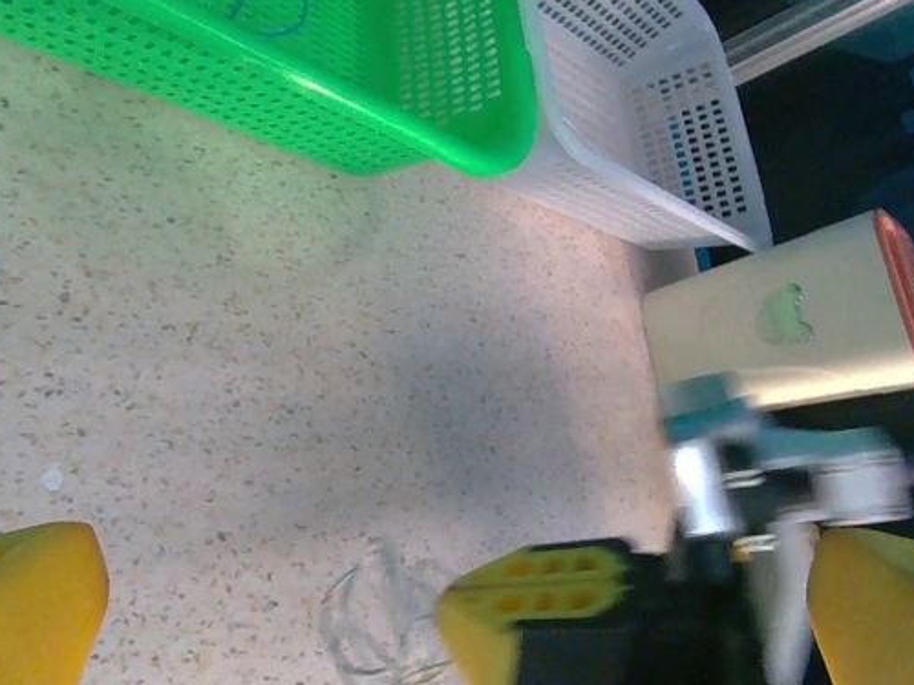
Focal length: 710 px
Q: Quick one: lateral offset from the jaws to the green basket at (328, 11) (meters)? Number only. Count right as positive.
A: -0.081
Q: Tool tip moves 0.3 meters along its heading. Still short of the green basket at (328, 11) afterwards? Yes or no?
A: yes
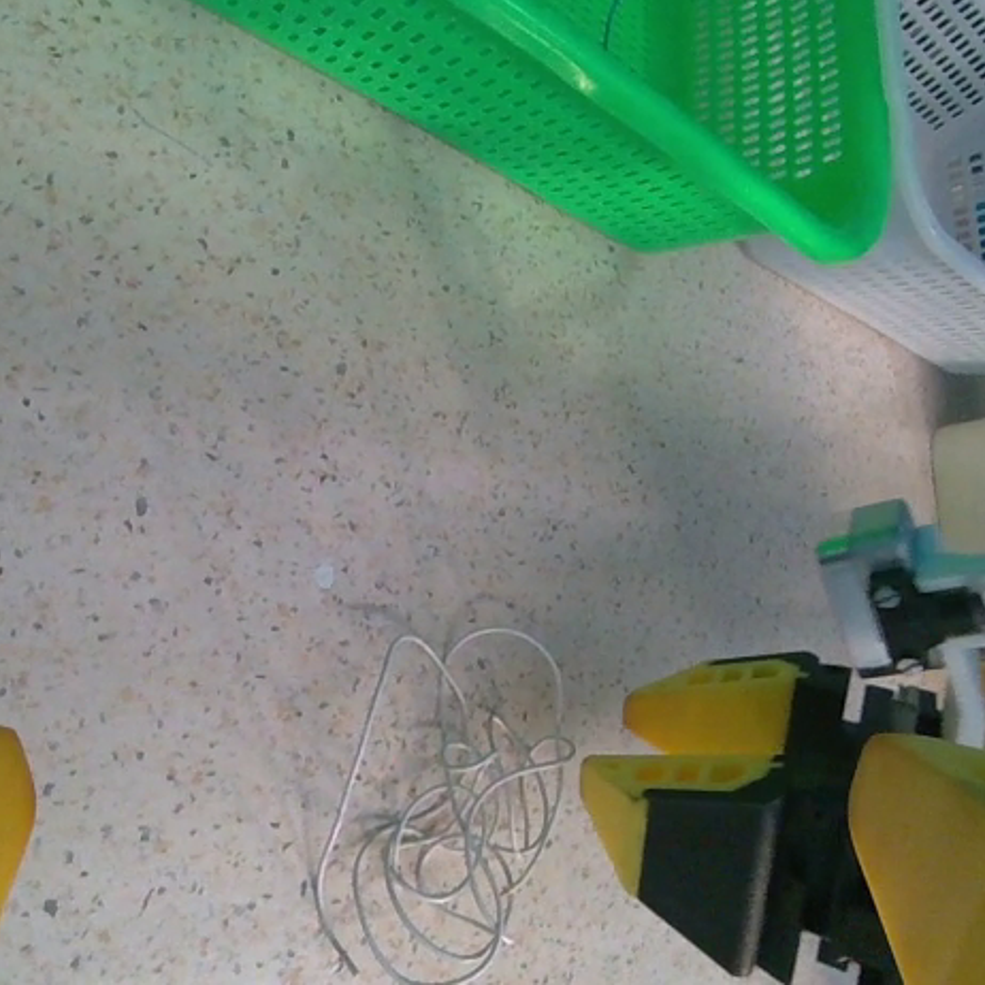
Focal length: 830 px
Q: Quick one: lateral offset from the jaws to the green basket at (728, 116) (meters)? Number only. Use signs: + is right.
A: 0.141
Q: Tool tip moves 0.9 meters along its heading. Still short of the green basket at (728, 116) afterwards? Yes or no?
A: no
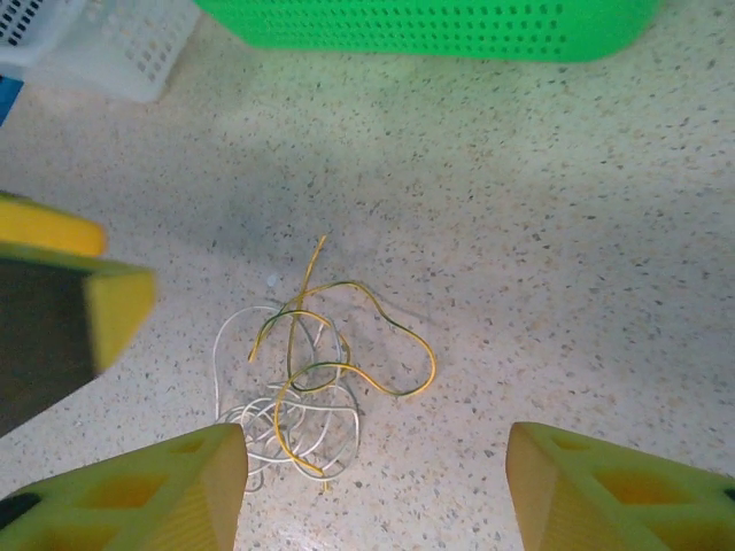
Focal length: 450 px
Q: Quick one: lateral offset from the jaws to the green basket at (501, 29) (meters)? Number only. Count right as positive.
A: 0.068
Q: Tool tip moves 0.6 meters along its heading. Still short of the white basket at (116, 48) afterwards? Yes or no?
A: no
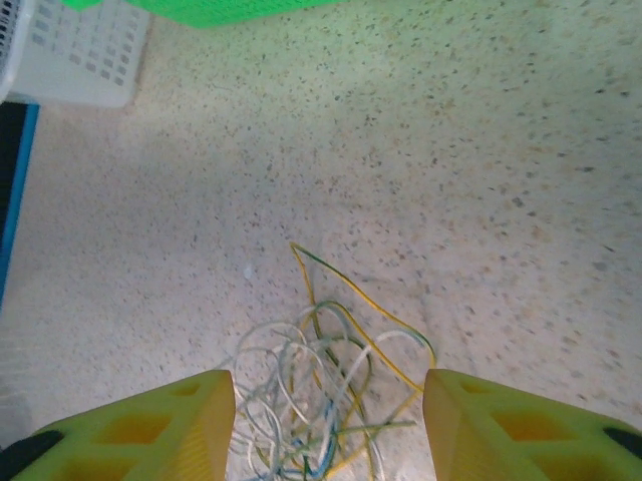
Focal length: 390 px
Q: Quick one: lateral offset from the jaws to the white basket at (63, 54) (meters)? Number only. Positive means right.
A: -0.205
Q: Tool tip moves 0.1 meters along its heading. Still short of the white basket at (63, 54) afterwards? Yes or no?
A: yes
